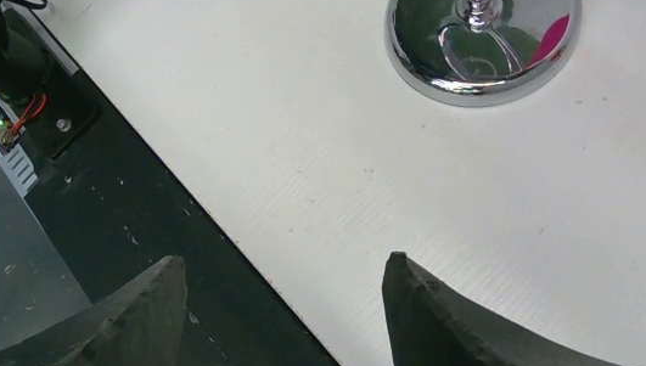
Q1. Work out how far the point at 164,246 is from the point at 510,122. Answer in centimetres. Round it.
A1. 30 centimetres

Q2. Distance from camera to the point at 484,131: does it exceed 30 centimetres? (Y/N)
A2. Y

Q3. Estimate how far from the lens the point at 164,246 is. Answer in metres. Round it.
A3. 0.45 metres

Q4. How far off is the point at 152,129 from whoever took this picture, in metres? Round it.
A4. 0.48 metres

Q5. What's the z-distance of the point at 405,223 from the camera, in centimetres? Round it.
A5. 40 centimetres

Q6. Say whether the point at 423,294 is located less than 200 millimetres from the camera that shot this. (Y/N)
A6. Y

